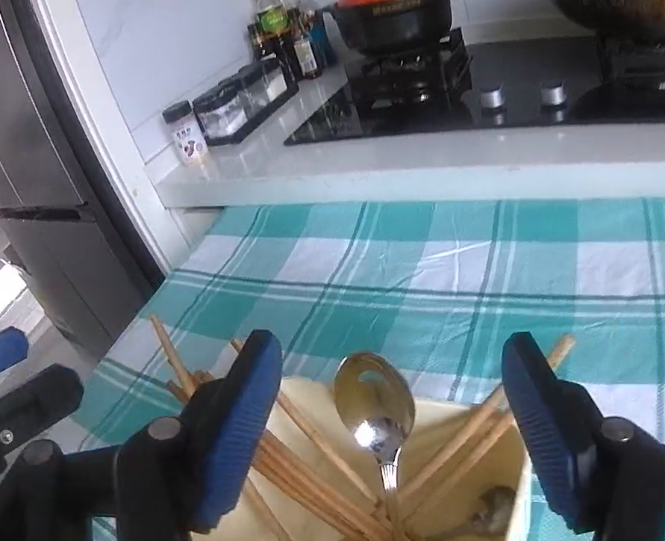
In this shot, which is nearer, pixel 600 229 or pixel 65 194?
pixel 600 229

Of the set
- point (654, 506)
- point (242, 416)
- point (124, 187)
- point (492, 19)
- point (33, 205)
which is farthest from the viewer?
point (33, 205)

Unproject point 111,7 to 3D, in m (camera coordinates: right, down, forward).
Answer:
(-0.408, -0.442, 0.644)

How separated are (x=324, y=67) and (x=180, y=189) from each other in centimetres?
49.2

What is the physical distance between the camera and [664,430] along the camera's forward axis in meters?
0.259

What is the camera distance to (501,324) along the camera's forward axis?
1.301 ft

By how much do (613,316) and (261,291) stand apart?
1.272 feet

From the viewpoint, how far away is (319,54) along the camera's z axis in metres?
1.006

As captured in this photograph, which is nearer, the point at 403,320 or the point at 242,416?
the point at 242,416

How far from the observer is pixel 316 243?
58.6cm

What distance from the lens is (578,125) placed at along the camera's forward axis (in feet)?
1.644

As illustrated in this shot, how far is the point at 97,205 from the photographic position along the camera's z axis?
2.696 feet

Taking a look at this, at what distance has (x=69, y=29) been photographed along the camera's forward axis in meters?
0.579

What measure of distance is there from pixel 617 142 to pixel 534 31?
0.543 m

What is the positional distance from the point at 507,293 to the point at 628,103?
0.345 metres

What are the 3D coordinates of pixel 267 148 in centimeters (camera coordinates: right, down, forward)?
(-11.2, -20.2, 74.8)

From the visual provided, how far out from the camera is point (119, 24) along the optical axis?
667mm

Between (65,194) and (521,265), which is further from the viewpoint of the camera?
(65,194)

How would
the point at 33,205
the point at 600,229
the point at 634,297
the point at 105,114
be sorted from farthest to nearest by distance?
the point at 33,205 → the point at 105,114 → the point at 600,229 → the point at 634,297

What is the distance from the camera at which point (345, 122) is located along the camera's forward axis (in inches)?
28.20

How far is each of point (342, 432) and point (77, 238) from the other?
3.199 feet

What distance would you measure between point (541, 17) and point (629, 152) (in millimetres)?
572

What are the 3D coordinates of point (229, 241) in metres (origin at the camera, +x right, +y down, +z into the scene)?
(-0.152, -0.040, 0.663)
